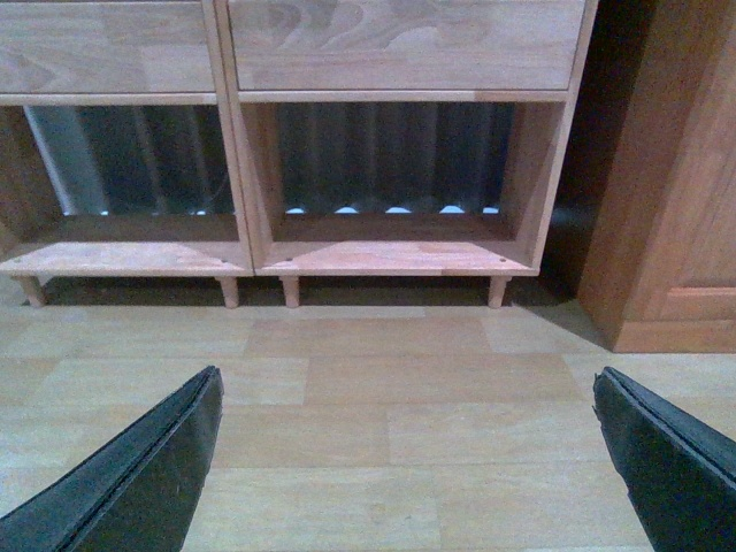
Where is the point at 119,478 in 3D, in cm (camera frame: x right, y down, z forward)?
(-3.7, 2.9, 6.7)

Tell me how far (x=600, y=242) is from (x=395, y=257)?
1.408ft

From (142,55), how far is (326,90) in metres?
0.303

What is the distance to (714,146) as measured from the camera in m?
0.699

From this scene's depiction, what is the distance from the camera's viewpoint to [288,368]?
2.898ft

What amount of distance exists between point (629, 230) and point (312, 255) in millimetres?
646

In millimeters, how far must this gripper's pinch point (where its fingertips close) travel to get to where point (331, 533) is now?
606

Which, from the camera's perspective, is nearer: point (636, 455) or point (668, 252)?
point (636, 455)

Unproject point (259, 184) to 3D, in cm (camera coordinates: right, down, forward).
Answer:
(-22.3, -19.9, 93.7)

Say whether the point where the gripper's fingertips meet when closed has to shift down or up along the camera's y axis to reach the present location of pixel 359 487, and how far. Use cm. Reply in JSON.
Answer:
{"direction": "down", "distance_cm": 28.0}

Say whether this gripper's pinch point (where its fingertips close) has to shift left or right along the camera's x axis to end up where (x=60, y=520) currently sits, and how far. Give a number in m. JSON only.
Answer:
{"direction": "left", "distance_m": 0.049}

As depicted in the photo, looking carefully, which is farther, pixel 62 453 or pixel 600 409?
pixel 62 453

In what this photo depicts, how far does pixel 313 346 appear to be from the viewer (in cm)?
93.3

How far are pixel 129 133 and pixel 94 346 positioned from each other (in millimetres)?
502

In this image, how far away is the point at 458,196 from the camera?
1173mm

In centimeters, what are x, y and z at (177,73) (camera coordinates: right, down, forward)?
(-31.6, -34.7, 75.4)

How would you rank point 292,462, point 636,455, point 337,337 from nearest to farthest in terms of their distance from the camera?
point 636,455 → point 292,462 → point 337,337

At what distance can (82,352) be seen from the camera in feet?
3.005

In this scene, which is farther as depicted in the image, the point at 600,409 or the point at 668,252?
the point at 668,252

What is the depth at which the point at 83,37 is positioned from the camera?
0.726 m

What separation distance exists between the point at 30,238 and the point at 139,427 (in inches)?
49.90

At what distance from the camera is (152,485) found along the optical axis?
0.074 meters

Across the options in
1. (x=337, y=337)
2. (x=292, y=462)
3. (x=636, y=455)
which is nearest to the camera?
(x=636, y=455)

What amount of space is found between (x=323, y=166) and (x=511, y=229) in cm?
47.9

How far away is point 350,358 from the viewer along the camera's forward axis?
35.76 inches

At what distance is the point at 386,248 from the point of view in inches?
42.68

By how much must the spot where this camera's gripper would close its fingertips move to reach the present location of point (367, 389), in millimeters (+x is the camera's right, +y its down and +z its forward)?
(-9, 175, 738)
